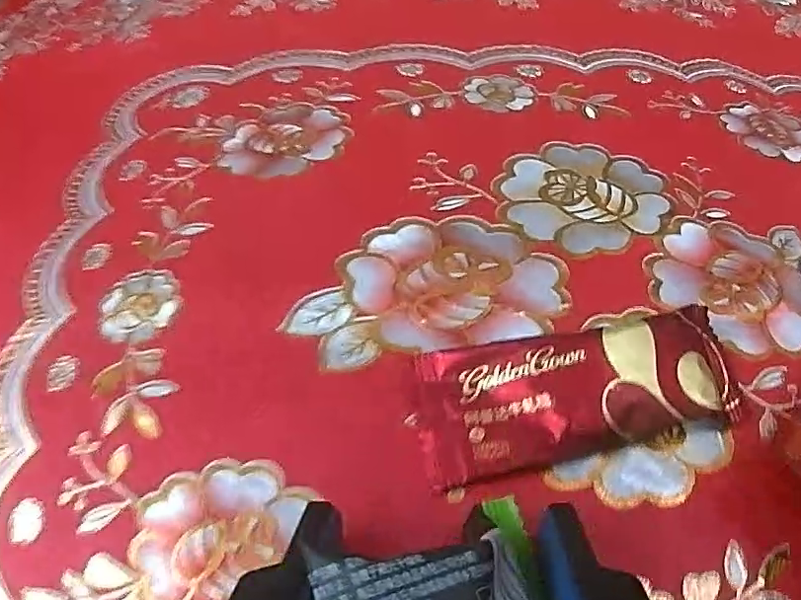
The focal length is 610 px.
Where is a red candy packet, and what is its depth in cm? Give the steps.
Location: (571, 398)
Edges: (558, 333), (585, 457)
Span in pixels = √((585 - 558)² + (457 - 333)²) = 127 px
Real span ≈ 3.1 cm
Depth = focal length · real span / span in pixels = 610 · 3.1 / 127 = 14.9 cm
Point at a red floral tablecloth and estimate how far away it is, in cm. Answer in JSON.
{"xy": [247, 63], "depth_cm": 23.4}
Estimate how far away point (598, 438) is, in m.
0.138
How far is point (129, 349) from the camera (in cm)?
15.6
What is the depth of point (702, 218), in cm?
18.5
